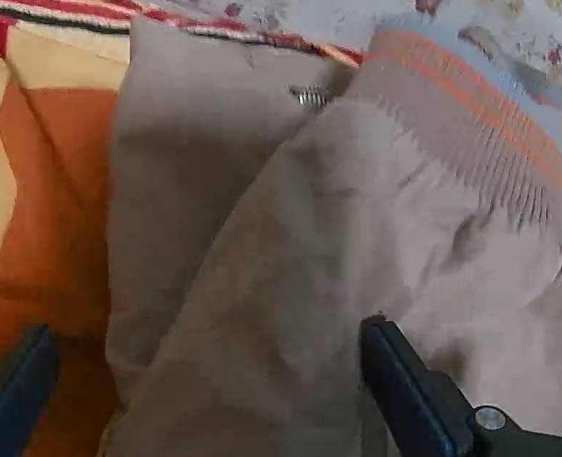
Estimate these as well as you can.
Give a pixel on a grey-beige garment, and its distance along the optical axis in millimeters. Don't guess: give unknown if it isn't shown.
(305, 283), 116 mm
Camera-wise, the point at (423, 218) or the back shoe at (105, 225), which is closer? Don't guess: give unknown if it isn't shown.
unknown
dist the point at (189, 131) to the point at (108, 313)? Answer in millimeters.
69 mm
